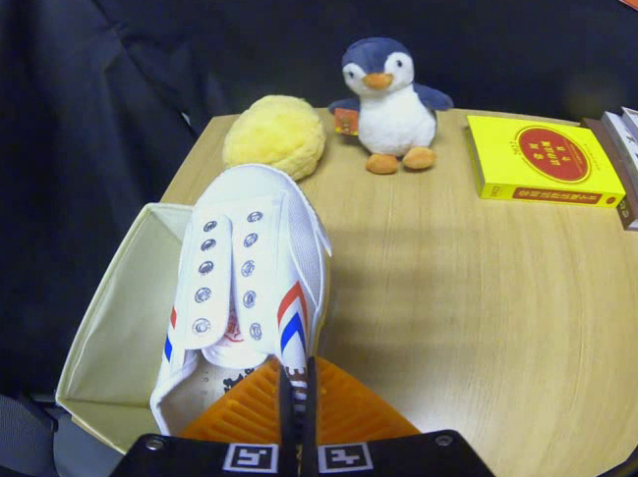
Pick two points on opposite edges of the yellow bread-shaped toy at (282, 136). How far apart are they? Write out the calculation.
True size ≈ 14.3 cm
Edge pixels: (230, 126), (324, 144)
Size in the image = √((324 - 230)² + (144 - 126)²) = 96 px
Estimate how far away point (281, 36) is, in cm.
61.2
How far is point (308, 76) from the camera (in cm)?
69.6
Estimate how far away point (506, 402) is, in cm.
24.5
